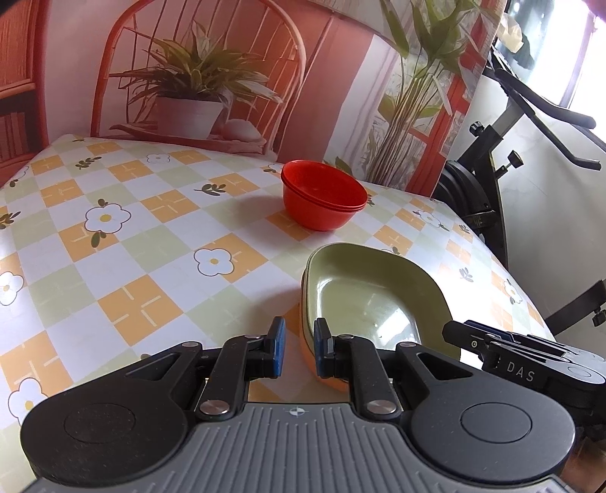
Operator: Find the depth of point column 151, row 184.
Robot: Estimated at 34.5 centimetres.
Operator: I'd like to know which is nearer the camera: point column 368, row 267 or point column 86, row 157.
Robot: Point column 368, row 267 is nearer.
Operator: What's the distance from my viewpoint to point column 415, row 261?
Robot: Depth: 39.9 centimetres.
